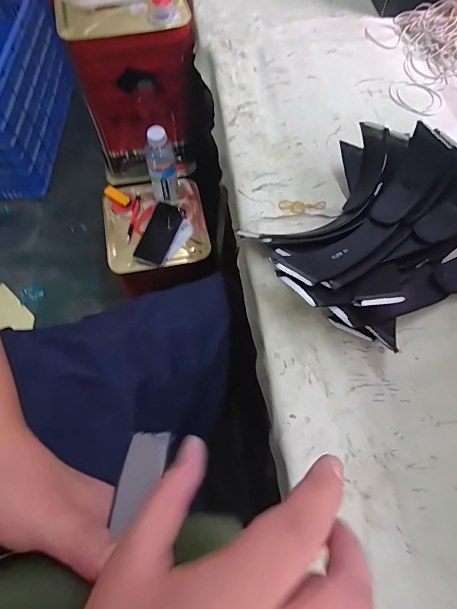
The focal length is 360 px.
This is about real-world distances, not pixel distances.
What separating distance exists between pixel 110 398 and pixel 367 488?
0.30 meters

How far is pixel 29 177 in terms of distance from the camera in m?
1.30

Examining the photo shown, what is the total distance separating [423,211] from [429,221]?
1.4cm

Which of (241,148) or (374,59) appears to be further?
(374,59)

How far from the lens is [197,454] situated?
20.5 centimetres

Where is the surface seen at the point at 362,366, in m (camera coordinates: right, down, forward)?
(0.147, 0.064, 0.410)

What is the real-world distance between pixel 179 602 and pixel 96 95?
820mm

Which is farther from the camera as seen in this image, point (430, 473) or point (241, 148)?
point (241, 148)

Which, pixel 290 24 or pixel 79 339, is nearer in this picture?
pixel 79 339

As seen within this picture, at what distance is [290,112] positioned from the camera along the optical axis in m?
0.54

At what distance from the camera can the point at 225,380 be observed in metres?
0.56

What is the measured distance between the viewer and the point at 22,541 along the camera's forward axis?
8.13 inches

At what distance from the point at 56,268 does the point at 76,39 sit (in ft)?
2.50

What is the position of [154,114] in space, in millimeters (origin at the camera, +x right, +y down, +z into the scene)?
(-173, -448, 799)

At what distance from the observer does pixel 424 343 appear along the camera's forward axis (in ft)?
1.39

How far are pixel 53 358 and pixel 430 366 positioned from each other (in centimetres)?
44.6

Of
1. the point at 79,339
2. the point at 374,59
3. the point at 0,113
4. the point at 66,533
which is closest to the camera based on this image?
the point at 66,533

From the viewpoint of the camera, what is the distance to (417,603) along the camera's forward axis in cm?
34.5

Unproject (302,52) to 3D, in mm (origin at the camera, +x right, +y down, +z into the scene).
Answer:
(129, -440, 589)

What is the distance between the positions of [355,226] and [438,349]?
0.545ft

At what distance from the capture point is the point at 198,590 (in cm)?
15.6

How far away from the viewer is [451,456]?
385 millimetres

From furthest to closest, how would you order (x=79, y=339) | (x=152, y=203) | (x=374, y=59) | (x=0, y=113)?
(x=0, y=113) > (x=152, y=203) > (x=374, y=59) > (x=79, y=339)
